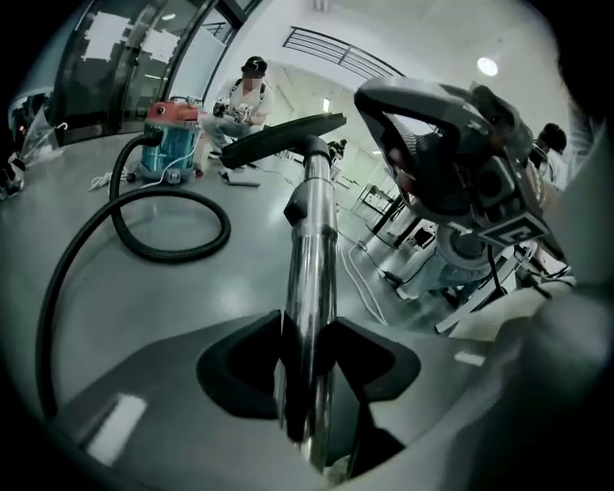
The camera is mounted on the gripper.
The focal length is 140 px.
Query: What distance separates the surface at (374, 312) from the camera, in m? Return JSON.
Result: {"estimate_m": 0.59}
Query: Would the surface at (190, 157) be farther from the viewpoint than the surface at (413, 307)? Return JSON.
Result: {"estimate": false}
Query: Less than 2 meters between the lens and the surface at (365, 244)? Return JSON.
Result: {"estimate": true}
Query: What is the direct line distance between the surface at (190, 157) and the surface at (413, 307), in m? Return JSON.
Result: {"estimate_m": 1.61}
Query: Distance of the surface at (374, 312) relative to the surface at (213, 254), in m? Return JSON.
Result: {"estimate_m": 0.71}
